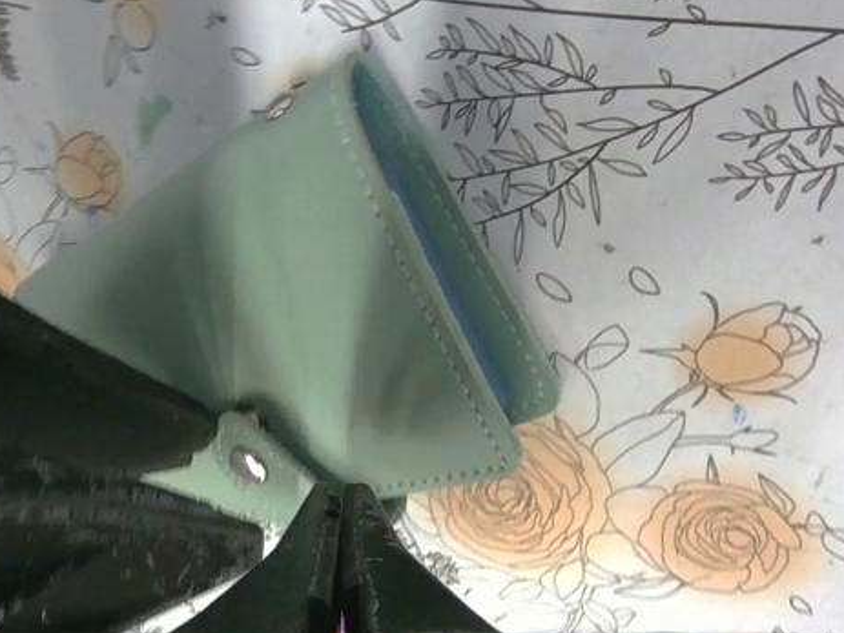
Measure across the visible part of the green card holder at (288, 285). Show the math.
Real size ≈ 7.7 cm
Edge pixels: (186, 167), (419, 491)
Size in the image = √((419 − 186)² + (491 − 167)²) = 399 px
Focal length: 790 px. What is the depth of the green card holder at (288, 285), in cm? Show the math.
Distance = focal length × real size / size in the image = 790 × 7.7 / 399 = 15.2 cm
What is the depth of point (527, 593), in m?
0.18
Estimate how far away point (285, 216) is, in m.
0.14
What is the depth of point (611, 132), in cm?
12.7
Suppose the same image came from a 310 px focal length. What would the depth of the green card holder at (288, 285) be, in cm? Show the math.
Distance = focal length × real size / size in the image = 310 × 7.7 / 399 = 6.0 cm
